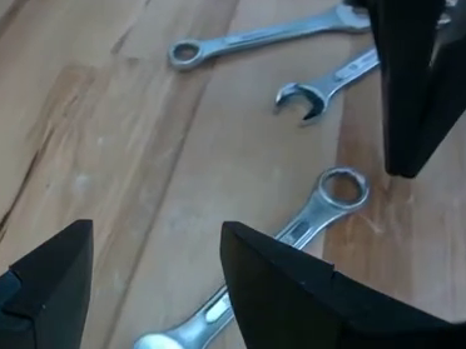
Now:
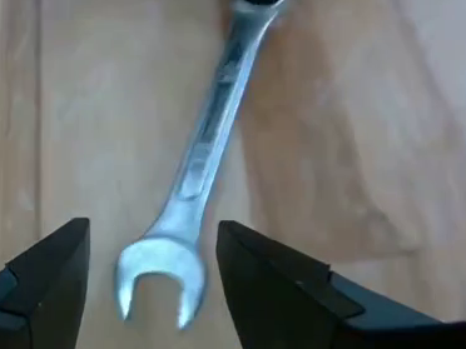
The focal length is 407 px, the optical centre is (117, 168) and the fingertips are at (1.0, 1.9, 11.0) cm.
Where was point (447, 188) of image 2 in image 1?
out of view
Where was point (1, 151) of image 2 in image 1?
[114, 231]
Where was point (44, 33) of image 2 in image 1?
[183, 154]
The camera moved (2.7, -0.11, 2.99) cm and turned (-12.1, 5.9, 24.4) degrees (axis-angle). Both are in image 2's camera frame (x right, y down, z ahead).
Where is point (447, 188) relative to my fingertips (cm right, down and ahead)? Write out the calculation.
Same point in image 1: out of view, so can't triangulate
Depth ~ 11.5 cm
Right of the camera ~ 9.5 cm
Down from the camera ~ 0.6 cm
From the fingertips = (right, down, depth) - fingertips = (9.5, 0.6, 11.5) - (1.0, 1.9, 11.0) = (8.5, -1.3, 0.5) cm
Between the fingers? no
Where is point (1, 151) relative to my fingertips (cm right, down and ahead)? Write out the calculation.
Same point in image 1: (114, 231)
Lens distortion: small
Without the rotation = (114, 231) rotated by (12.1, -5.9, -24.4) degrees = (81, 152)
Parallax in x = 81 - 1 = 80 px
Pixels from centre = 81 - 117 = -36 px
Depth = (focal length * move right - pixels from centre * move ahead) / parallax = (407 * 2.7 - (-36) * 2.99) / 80 = (1098.9 - (-107.64)) / 80 = 1206.54 / 80 = 15.1 cm
Right of the camera = (x - centre x) * depth / focal length = (1 - 117) * 15.1 / 407 = -4.3 cm
Down from the camera = (y - centre y) * depth / focal length = (151 - 168) * 15.1 / 407 = -0.6 cm
From the fingertips = (right, down, depth) - fingertips = (-4.3, -0.6, 15.1) - (1.0, 1.9, 11.0) = (-5.3, -2.5, 4.1) cm
Between the fingers? no
